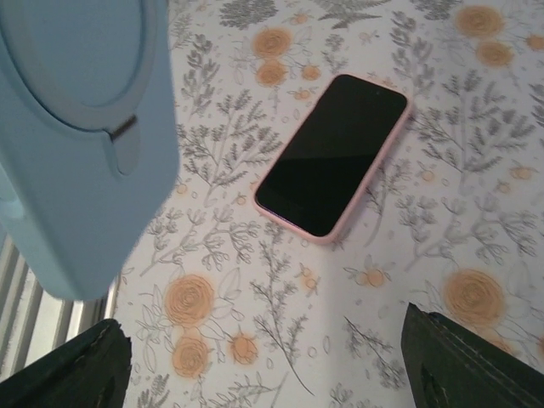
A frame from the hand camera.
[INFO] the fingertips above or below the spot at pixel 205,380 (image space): above
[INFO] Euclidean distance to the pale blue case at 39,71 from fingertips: 8.2 cm
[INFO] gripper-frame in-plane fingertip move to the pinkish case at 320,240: 3.4 cm to the right and 6.6 cm down
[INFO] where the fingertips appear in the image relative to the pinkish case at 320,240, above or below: below
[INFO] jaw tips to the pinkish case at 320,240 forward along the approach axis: 16.3 cm
